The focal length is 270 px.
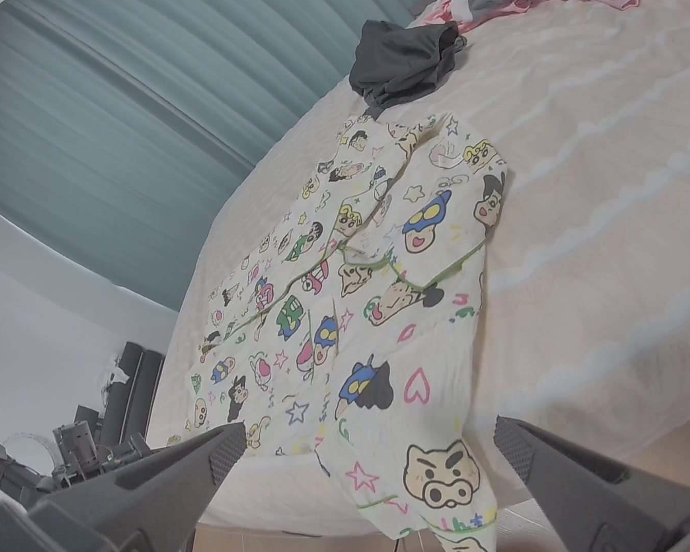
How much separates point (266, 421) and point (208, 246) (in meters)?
1.123

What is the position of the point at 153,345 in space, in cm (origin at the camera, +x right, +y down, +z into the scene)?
(-165.1, 57.2, 196.2)

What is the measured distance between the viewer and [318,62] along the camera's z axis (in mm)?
1245

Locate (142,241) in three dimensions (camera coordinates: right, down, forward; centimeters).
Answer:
(-157.1, -28.3, 178.3)

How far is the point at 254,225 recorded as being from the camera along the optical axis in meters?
0.721

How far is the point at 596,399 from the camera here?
0.099 metres

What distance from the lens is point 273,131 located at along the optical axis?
57.86 inches

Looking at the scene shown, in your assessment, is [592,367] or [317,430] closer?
[592,367]

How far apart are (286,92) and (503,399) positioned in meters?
1.691

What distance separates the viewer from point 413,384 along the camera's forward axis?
156mm

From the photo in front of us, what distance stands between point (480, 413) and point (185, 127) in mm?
1865

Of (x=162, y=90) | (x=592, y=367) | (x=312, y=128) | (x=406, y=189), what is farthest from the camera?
(x=162, y=90)

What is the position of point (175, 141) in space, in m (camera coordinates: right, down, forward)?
(-1.039, -0.824, 1.388)

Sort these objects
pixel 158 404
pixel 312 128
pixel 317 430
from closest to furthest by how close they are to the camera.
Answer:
pixel 317 430 → pixel 158 404 → pixel 312 128

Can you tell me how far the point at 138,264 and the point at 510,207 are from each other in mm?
2512

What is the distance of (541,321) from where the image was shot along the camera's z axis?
13.6cm

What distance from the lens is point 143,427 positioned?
1.501 meters

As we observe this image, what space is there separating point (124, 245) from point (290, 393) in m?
2.285

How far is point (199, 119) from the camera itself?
133.4 cm

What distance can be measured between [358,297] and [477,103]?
28.9 centimetres

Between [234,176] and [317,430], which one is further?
[234,176]

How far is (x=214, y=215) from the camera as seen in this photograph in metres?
1.792
